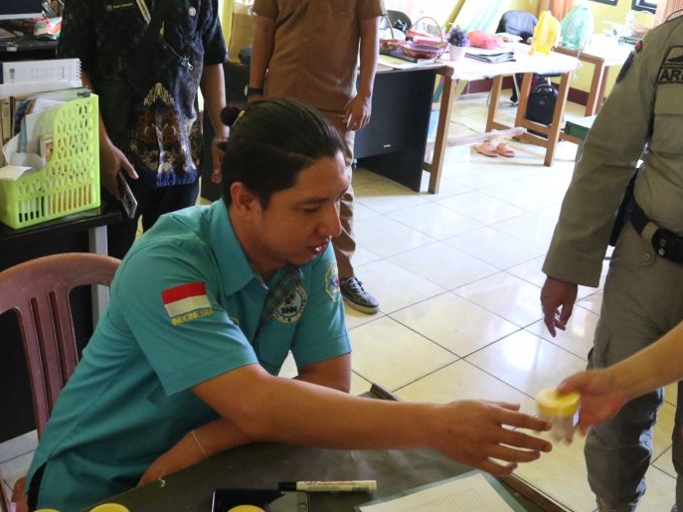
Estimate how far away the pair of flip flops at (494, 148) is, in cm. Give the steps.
Endpoints: (472, 148), (514, 148)
Real size ≈ 31.1 cm
Apparent size = 514 - 472 = 42 px
Focal length ≈ 780 px
Distance = focal length · real size / apparent size = 780 · 31.1 / 42 = 577.6 cm
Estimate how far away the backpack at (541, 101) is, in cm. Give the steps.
Endpoints: (547, 78), (536, 123)
Real size ≈ 37.2 cm
Apparent size = √((547 - 536)² + (123 - 78)²) = 46 px
Distance = focal length · real size / apparent size = 780 · 37.2 / 46 = 630.8 cm
